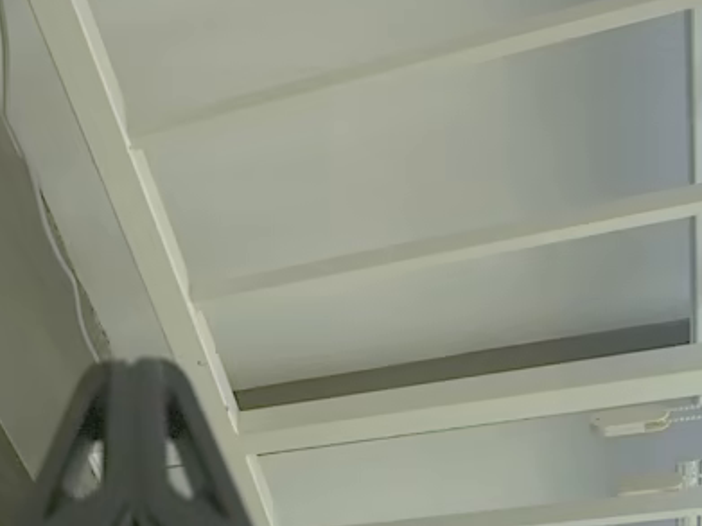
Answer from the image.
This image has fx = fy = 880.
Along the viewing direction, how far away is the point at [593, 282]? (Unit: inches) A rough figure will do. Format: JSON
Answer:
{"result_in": 48}
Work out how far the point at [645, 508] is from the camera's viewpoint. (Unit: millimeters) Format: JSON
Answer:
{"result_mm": 1092}
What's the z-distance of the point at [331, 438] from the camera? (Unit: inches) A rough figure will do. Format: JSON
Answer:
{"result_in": 40}
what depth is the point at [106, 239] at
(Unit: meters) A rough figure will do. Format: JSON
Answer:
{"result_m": 1.07}
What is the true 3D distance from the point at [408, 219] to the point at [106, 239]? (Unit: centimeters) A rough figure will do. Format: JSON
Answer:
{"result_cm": 37}
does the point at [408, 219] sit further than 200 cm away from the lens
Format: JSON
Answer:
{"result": false}
